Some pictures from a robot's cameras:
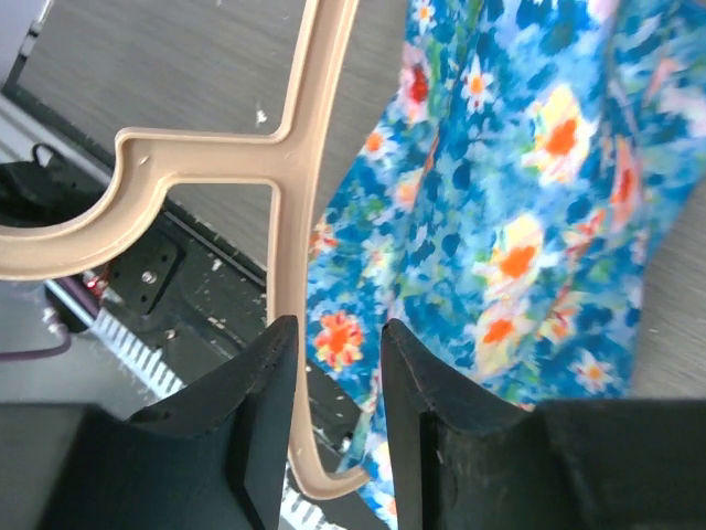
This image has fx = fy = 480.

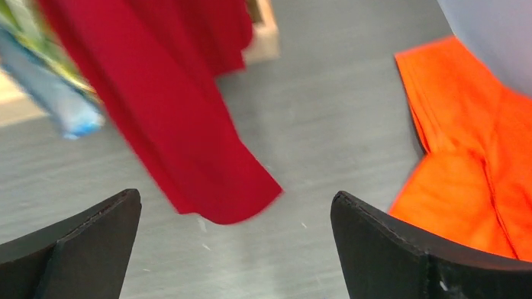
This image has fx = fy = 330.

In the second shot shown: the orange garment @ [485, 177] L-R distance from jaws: right by 10.9 inches
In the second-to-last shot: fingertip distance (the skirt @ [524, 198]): 4.2 inches
